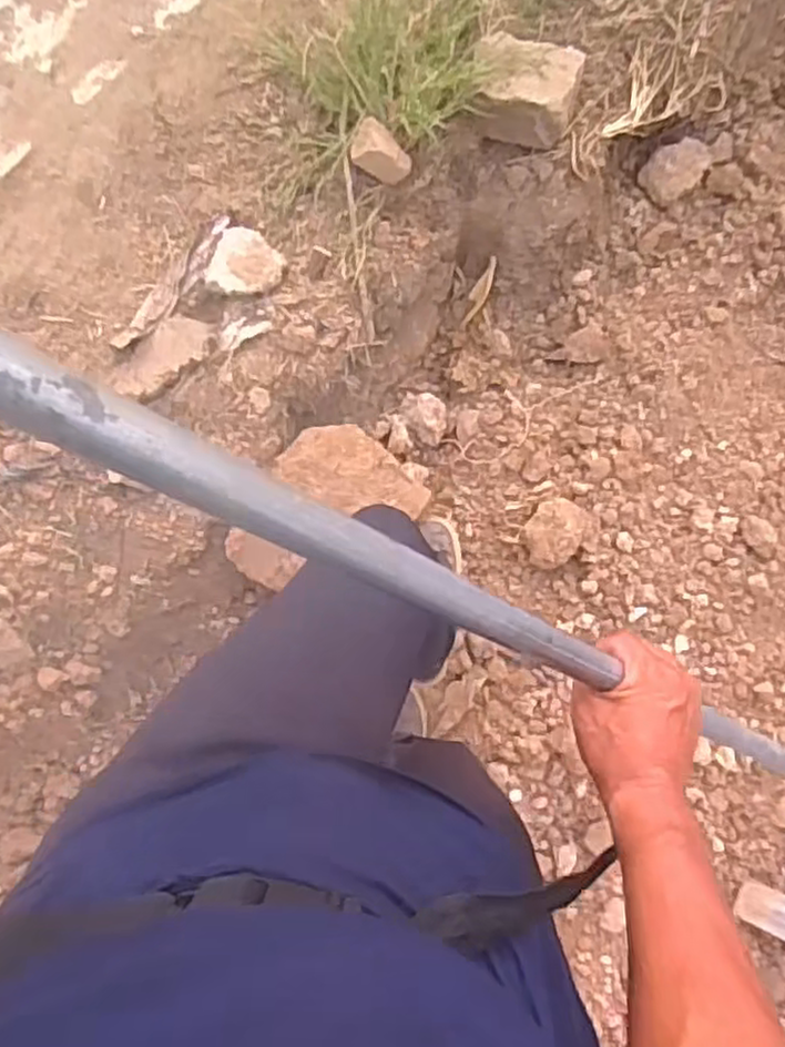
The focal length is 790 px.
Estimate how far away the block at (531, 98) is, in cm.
120.2
